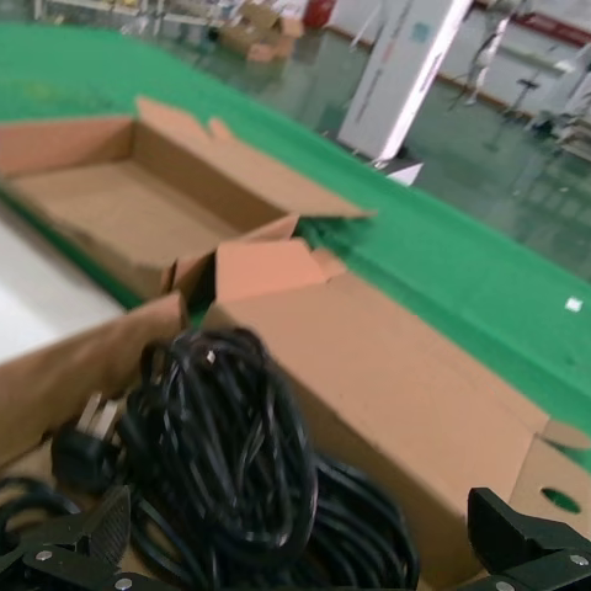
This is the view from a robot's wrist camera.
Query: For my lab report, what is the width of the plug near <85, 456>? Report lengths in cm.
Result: It measures about 3.5cm.
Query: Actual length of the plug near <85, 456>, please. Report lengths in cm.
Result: Approximately 5.5cm.
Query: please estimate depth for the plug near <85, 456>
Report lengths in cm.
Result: 25.6cm.
